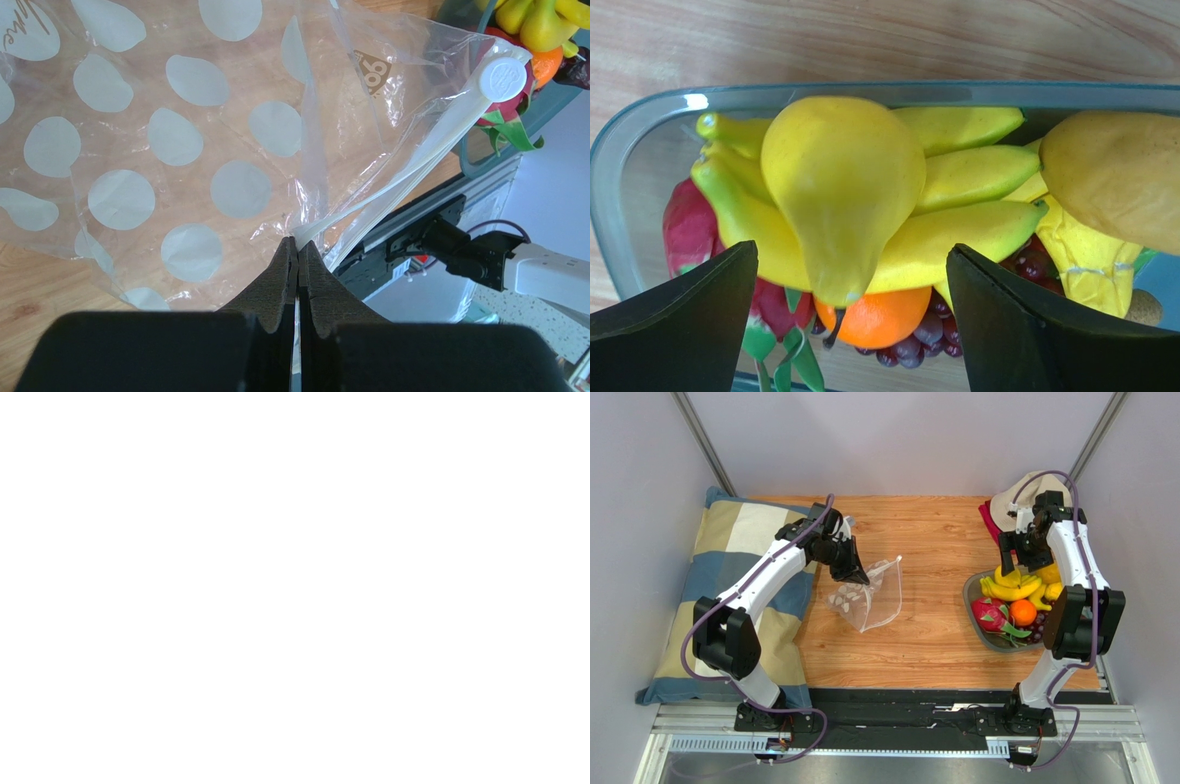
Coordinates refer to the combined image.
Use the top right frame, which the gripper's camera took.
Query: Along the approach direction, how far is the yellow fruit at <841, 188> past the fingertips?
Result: Roughly 15 mm
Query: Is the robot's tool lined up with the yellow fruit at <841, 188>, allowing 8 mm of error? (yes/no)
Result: No
